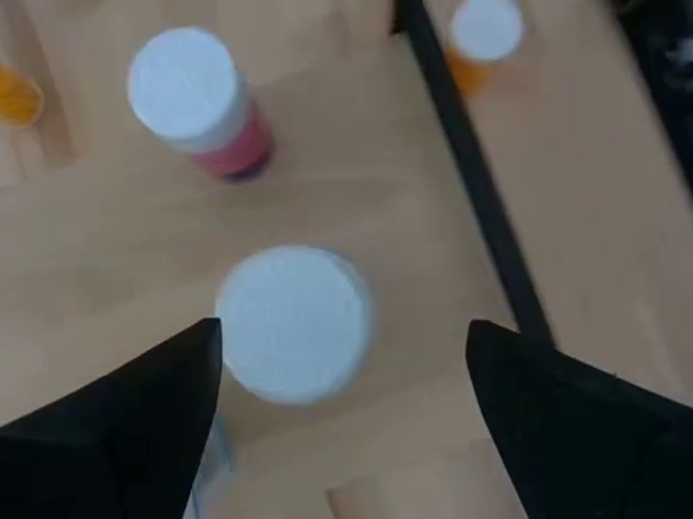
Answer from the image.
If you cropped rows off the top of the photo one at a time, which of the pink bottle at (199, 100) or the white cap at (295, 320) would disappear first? the pink bottle
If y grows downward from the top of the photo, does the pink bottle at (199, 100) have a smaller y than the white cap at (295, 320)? yes
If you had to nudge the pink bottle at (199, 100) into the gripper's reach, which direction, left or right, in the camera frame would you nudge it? right
